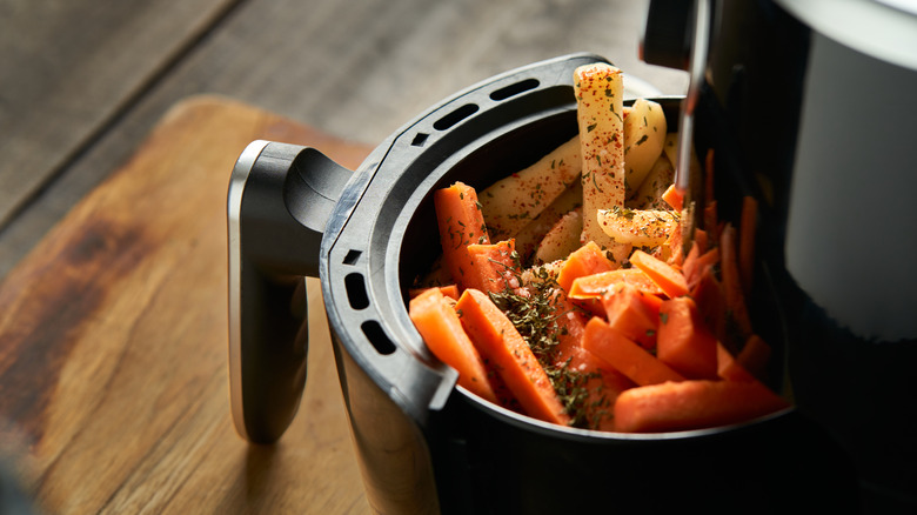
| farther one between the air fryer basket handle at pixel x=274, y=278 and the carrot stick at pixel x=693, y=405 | the air fryer basket handle |
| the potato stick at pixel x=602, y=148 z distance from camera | 51.5 cm |
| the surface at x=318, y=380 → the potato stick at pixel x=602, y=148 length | 20.5 cm |
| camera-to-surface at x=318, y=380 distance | 64.7 cm |
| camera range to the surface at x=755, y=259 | 42.5 cm |
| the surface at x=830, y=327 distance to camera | 41.6 cm |
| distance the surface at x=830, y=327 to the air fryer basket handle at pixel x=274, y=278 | 23.7 cm |
